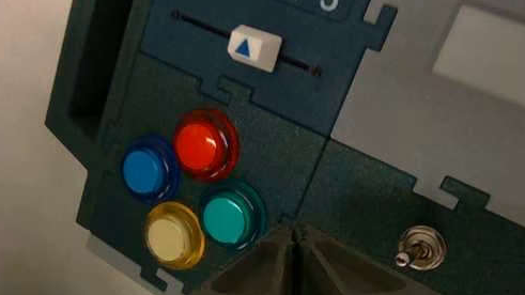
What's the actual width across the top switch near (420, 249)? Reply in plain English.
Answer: The top switch near (420, 249): about 0.7 inches.
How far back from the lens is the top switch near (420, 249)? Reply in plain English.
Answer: I'd say 6.7 inches.
